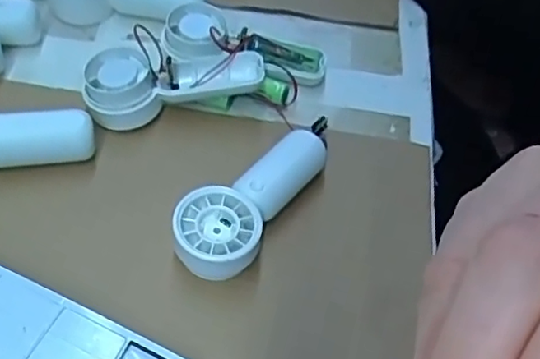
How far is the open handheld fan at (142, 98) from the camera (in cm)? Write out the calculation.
Endpoints: (82, 90), (257, 89)
True size: about 11.1 cm
Size in pixels = sqrt((257 - 82)^2 + (90 - 89)^2) = 175 px
Focal length: about 600 px
Distance from the camera = focal length * true size / size in pixels = 600 * 11.1 / 175 = 38.1 cm
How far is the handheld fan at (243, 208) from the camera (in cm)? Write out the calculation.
Endpoints: (174, 248), (326, 155)
True size: about 10.3 cm
Size in pixels = sqrt((326 - 174)^2 + (248 - 155)^2) = 178 px
Distance from the camera = focal length * true size / size in pixels = 600 * 10.3 / 178 = 34.7 cm
